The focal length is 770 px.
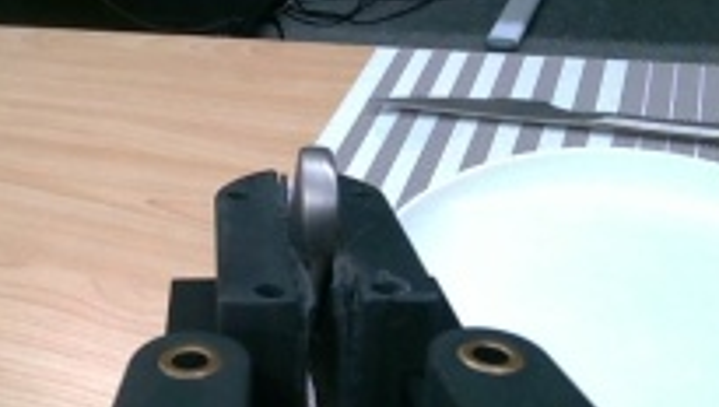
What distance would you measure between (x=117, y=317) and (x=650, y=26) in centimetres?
160.1

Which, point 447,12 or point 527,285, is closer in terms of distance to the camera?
point 527,285

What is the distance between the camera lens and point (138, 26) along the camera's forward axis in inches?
66.03

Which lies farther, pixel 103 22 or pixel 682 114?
pixel 103 22

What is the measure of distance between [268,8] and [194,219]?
5.215 ft

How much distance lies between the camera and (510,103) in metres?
0.441

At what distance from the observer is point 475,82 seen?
47.0 centimetres

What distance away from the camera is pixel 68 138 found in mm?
466

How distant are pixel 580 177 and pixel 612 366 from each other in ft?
0.332

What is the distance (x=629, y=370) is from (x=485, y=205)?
0.320 ft

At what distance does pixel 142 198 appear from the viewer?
1.345 ft

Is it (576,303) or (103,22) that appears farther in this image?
(103,22)

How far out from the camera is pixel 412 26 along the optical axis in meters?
1.848

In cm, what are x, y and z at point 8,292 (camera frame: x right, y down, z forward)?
(-17.6, 4.5, 36.1)

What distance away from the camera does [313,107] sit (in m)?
0.464

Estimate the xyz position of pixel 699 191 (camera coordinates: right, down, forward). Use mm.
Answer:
(145, -6, 362)

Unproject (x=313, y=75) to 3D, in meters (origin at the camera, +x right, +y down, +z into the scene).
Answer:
(-0.031, -0.083, 0.494)

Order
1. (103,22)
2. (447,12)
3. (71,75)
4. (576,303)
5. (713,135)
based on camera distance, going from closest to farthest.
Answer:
(576,303) < (713,135) < (71,75) < (103,22) < (447,12)

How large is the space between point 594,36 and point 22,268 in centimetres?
153.4

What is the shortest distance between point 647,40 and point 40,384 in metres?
1.590

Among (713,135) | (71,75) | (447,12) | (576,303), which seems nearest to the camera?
(576,303)

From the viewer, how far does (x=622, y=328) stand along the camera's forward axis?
0.318 m

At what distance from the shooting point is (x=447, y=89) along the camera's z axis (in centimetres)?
46.6
